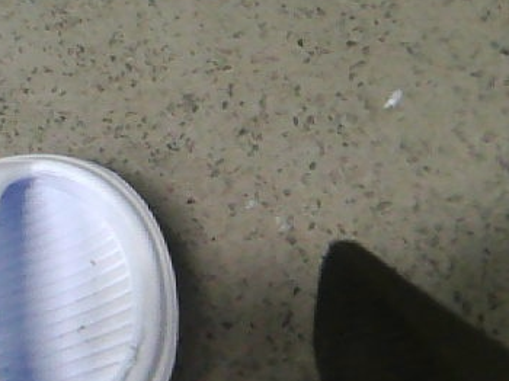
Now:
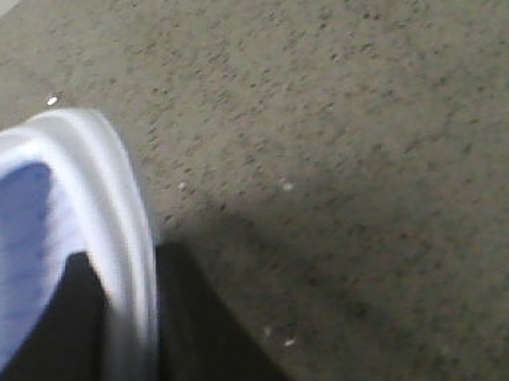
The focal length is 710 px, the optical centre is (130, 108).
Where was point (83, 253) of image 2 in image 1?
moved
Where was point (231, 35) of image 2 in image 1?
out of view
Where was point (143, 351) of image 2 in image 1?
on the gripper
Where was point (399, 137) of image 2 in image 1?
out of view
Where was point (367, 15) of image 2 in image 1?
out of view
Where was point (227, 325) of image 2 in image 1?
on the gripper
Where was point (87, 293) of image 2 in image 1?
on the gripper
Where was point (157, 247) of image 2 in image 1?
on the gripper
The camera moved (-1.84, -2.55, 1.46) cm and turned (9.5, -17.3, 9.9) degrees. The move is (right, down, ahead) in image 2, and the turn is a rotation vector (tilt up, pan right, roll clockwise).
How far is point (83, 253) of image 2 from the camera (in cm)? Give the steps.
Match in image 1: it moved, so can't triangulate
Depth ≈ 11.2 cm
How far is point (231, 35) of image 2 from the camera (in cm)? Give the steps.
Match in image 1: out of view, so can't triangulate
Depth ≈ 36.3 cm
